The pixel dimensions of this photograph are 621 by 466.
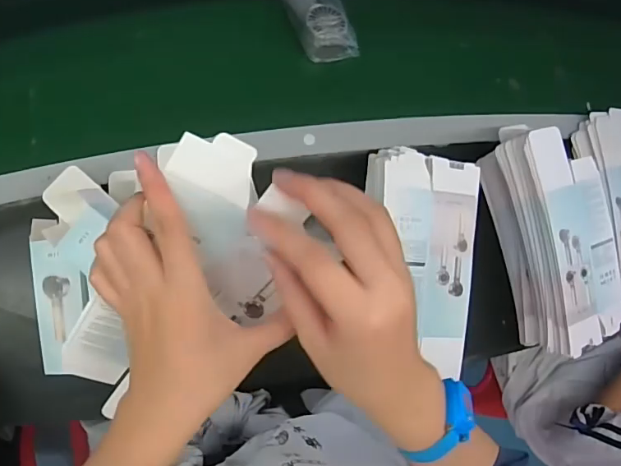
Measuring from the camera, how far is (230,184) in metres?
0.282

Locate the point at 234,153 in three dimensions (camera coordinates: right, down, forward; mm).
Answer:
(-41, -44, 275)

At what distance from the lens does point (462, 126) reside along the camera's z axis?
2.324ft

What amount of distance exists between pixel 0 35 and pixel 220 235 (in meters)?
0.556

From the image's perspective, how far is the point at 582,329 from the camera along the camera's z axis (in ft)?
1.882

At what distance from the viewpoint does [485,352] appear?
0.746m

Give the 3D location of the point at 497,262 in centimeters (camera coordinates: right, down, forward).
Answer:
(27.6, 3.5, 70.2)

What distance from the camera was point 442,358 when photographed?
1.843ft

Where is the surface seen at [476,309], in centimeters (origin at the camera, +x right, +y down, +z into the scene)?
(25.5, 10.7, 73.0)

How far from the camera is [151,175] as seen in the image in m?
0.264

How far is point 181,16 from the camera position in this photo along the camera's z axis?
650 mm

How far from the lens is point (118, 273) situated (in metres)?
0.273

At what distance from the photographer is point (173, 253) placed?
268mm
